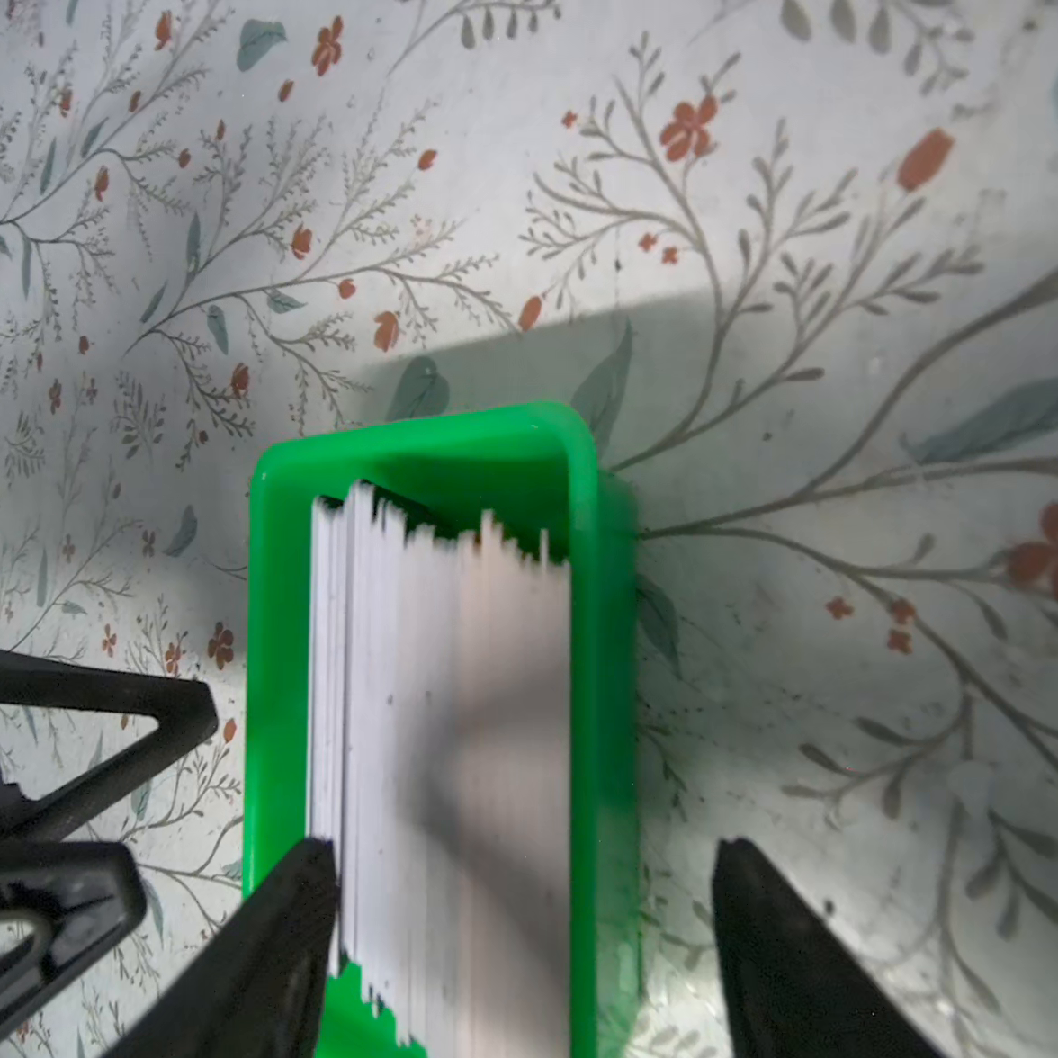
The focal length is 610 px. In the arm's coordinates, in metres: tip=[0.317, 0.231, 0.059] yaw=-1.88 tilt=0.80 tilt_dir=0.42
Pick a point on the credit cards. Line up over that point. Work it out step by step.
Credit cards: pixel (440, 700)
Where the gripper would land: (519, 872)
Error right in the picture ~ -0.016 m
Error up in the picture ~ 0.023 m
Picture right, in the arm's axes = (cos(yaw), sin(yaw)) = (cos(-1.88), sin(-1.88)) = (-0.304, -0.953)
Picture up, in the arm's axes = (-sin(yaw), cos(yaw)) = (0.953, -0.304)
Move = error right * picture right + error up * picture up = -0.016 * (-0.304, -0.953) + 0.023 * (0.953, -0.304) = (0.027, 0.008) m
Target = tip + move = (0.317, 0.231) + (0.027, 0.008) = (0.344, 0.239) m
Distance to move = sqrt(0.027**2 + 0.008**2) = 0.028 m
Lined up to begin with (within 0.02 m)? 0.028 >= 0.02, so no
